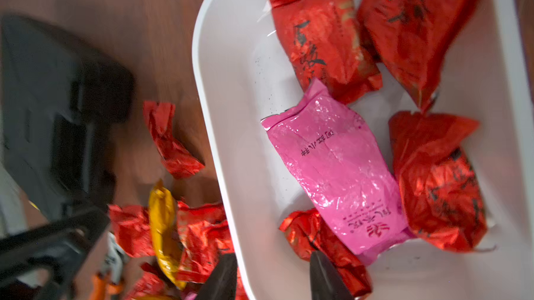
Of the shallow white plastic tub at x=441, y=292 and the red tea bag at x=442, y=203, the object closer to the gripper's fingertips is the red tea bag.
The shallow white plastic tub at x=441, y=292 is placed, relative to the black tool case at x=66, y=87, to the right in this shot.
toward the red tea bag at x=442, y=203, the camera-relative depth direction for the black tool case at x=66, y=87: closer
